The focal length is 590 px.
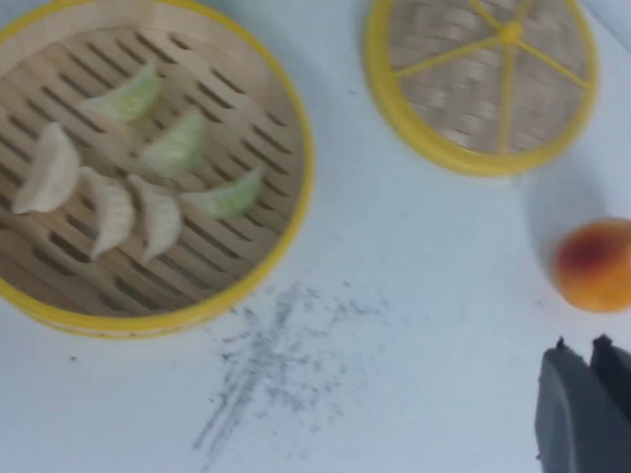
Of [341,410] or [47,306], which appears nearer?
[47,306]

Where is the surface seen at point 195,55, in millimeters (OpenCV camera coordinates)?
(-83, -126, 424)

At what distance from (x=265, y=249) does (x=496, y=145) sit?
214 millimetres

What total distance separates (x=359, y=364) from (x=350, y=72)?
0.23 meters

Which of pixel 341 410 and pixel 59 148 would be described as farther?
pixel 341 410

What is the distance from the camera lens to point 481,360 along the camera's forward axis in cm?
46.5

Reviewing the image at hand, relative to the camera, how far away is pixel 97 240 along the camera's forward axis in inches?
14.77

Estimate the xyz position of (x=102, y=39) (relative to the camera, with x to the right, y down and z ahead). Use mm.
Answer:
(-141, -131, 409)

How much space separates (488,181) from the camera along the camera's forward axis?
49.8cm

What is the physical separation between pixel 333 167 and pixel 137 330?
7.73 inches

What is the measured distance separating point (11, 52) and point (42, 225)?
0.11 m

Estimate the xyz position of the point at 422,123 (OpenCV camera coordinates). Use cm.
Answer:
(8.5, -9.0, 47.2)

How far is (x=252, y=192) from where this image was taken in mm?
409

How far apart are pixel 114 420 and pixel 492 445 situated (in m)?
0.28

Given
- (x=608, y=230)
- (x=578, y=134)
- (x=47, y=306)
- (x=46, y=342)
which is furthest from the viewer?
(x=578, y=134)

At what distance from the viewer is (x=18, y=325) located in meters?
0.40

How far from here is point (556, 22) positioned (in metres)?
0.50

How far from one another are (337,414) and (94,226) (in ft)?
0.69

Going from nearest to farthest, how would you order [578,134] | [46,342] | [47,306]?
[47,306]
[46,342]
[578,134]

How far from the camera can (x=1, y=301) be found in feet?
1.30

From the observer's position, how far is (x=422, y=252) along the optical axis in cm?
47.2

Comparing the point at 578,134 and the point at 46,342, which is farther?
the point at 578,134

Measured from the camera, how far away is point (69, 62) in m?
0.40
